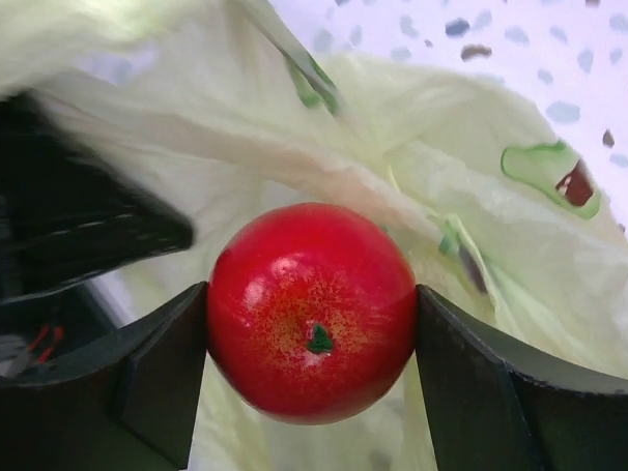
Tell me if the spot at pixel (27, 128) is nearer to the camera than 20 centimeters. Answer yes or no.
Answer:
yes
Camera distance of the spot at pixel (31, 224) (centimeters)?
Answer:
13.7
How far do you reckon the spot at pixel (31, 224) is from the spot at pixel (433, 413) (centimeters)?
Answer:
14.4
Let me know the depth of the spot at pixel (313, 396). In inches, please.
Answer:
4.6
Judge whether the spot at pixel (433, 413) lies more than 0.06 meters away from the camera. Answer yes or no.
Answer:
yes
